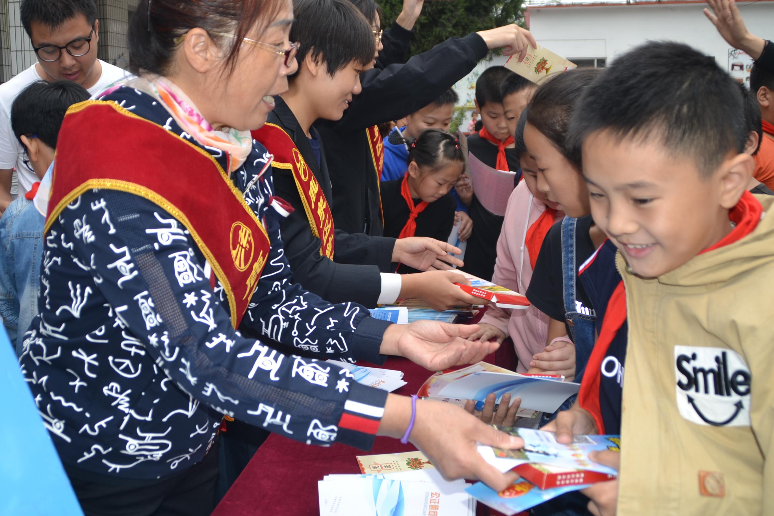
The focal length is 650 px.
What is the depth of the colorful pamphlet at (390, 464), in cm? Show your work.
Edges: (359, 466), (428, 460)
Physical size ≈ 15.3 cm
Size in the image = √((428 − 359)² + (466 − 460)²) = 69 px
Depth = focal length × physical size / size in the image = 650 × 15.3 / 69 = 144.1 cm
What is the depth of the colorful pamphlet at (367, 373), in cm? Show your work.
Edges: (327, 362), (403, 374)
Physical size ≈ 22.2 cm
Size in the image = √((403 − 327)² + (374 − 362)²) = 77 px
Depth = focal length × physical size / size in the image = 650 × 22.2 / 77 = 187.4 cm
